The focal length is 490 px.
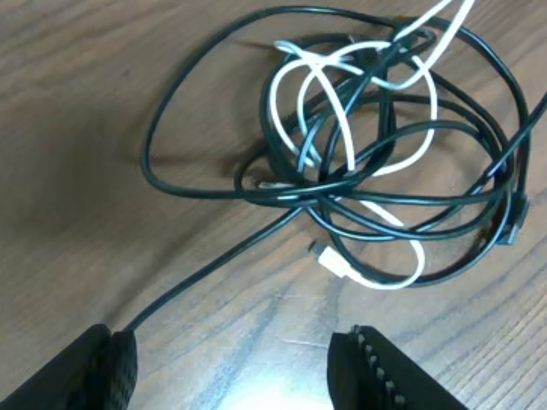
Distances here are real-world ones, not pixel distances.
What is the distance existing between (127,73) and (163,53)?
2.6 centimetres

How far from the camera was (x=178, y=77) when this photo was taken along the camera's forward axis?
303mm

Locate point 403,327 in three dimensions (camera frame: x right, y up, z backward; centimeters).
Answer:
(7.4, -7.0, -29.1)

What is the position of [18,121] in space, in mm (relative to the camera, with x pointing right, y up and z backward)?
(-155, 51, -284)

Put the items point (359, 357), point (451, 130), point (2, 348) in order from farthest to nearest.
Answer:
point (451, 130)
point (2, 348)
point (359, 357)

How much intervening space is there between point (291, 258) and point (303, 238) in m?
0.014

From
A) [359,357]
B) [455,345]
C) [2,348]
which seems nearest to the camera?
[359,357]

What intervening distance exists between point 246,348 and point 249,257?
0.051 m

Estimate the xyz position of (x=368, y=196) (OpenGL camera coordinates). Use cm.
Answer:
(5.4, 0.5, -28.7)

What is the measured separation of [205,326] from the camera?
0.276 meters

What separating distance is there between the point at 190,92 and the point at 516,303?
0.767ft

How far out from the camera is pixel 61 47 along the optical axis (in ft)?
0.974

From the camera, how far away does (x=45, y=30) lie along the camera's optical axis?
0.976ft

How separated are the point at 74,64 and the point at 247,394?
223 mm

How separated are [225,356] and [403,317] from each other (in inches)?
4.12

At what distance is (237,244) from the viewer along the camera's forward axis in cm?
28.7

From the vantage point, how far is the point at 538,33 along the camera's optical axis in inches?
13.56

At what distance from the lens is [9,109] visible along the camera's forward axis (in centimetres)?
28.5

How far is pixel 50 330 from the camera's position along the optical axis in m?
0.264

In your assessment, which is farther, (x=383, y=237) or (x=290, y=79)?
(x=290, y=79)

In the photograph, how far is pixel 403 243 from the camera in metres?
0.301

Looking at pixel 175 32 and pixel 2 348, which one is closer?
pixel 2 348
